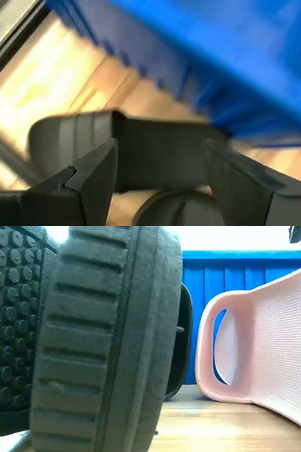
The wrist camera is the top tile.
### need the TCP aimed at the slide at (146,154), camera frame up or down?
Down.

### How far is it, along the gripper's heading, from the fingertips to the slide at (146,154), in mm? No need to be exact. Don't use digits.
One hundred forty-seven millimetres.

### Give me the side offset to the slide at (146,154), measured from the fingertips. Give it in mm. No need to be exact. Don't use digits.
Left four millimetres.

